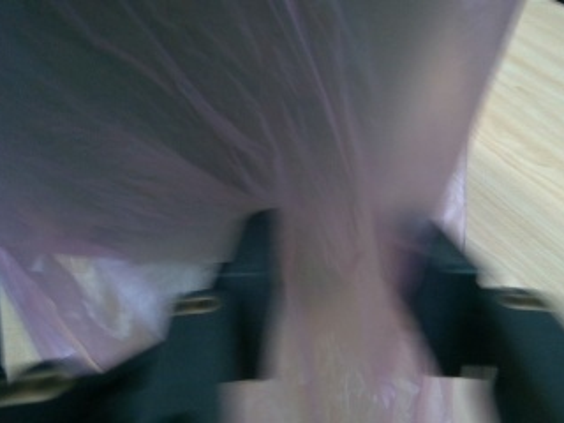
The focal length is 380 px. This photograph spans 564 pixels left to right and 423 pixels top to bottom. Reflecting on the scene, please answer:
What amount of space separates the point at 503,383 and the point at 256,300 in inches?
1.74

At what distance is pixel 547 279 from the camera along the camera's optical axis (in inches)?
8.28

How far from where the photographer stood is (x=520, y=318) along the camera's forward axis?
6.1 cm

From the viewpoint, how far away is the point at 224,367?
54 mm

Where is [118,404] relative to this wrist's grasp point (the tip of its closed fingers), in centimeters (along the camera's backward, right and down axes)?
(5.4, -3.9, 2.2)

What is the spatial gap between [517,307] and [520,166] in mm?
247

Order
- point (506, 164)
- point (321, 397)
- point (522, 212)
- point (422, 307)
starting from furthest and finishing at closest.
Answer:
point (506, 164)
point (522, 212)
point (321, 397)
point (422, 307)

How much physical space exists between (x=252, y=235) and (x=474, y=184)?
0.223 metres

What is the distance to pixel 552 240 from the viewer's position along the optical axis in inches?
8.92

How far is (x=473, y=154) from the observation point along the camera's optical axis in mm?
276

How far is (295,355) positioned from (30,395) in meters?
0.145

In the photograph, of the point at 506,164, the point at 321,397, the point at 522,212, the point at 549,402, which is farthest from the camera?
the point at 506,164

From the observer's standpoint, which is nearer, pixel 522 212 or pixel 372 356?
pixel 372 356

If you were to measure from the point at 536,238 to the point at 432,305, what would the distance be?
19.8cm

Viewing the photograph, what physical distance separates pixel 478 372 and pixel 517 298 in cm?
1.6

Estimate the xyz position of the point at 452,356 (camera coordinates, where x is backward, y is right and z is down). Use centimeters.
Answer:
(-7.7, 3.5, 3.0)

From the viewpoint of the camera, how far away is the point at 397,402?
0.172 metres

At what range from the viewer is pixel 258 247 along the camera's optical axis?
0.082 meters

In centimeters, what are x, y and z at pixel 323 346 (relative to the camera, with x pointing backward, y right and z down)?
(-18.9, 2.1, 6.7)

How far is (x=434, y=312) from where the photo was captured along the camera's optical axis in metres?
0.077

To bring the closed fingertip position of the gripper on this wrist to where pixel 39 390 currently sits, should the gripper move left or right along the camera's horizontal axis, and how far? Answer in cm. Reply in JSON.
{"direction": "left", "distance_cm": 5.1}

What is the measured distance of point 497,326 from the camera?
0.201 ft

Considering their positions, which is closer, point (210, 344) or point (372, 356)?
point (210, 344)

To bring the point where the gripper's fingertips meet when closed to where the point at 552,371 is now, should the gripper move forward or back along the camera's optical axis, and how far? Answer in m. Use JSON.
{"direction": "back", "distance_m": 0.061}

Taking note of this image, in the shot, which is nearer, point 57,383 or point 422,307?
point 57,383

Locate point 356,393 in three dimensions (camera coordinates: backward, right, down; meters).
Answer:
(-0.176, 0.035, 0.085)

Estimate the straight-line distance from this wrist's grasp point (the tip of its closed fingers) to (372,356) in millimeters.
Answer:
101
